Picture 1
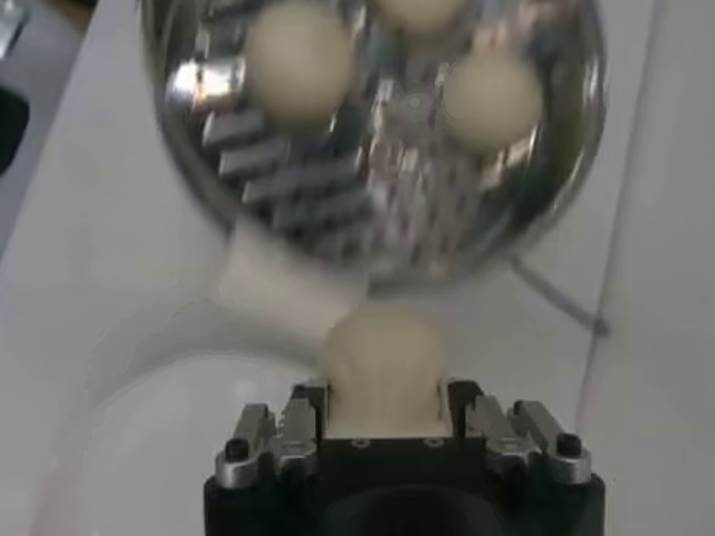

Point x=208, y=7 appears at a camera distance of 348 mm.
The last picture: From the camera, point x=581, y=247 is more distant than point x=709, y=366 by 128 mm.
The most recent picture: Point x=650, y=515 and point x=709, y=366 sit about 147 mm from each other.
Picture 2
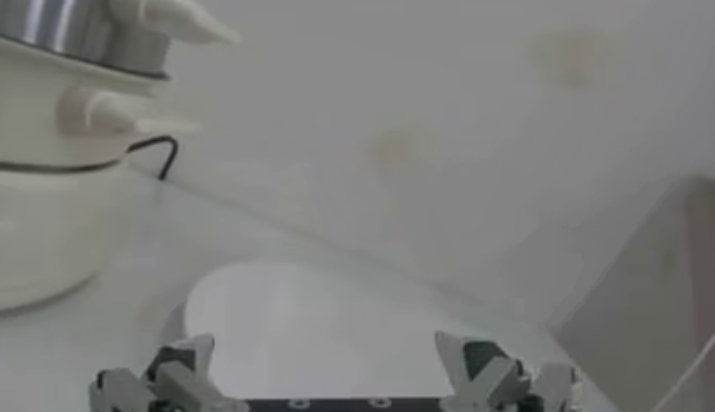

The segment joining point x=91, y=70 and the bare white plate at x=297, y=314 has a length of 248 mm.
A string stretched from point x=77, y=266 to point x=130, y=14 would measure 158 mm.
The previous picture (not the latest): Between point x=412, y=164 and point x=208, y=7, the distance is 178 mm.
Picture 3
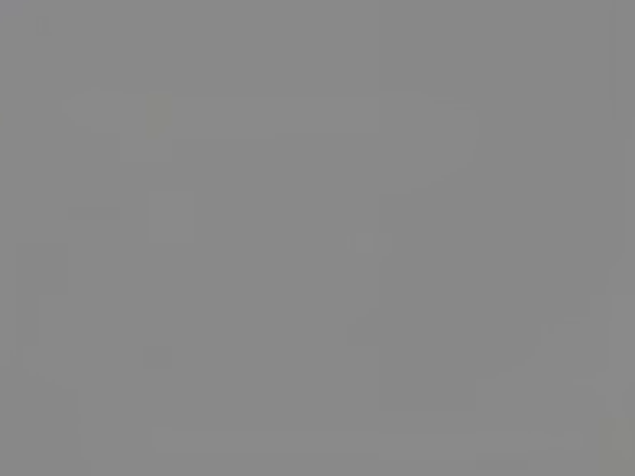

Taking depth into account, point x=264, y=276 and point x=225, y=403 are 64 mm apart.
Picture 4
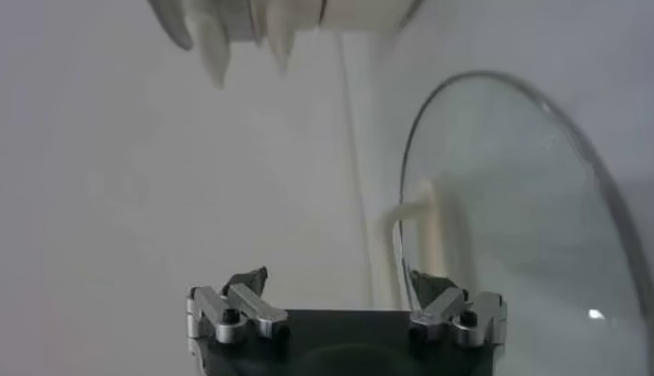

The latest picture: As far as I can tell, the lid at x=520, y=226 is 231 mm from the camera.
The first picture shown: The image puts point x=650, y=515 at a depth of 455 mm.
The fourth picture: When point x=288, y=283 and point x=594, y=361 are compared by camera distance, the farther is point x=288, y=283.
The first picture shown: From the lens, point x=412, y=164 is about 372 mm away.
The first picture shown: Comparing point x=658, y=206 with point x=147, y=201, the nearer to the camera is point x=147, y=201.
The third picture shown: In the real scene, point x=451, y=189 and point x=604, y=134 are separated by 82 mm, point to point.
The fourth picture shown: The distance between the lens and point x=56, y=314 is 559 mm.
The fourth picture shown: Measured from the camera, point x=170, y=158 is 610 mm away.
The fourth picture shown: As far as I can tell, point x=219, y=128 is 626 mm from the camera.
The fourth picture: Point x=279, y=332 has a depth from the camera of 152 mm.
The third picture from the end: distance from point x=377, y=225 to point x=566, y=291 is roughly 263 mm
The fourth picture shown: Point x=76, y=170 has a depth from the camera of 589 mm.
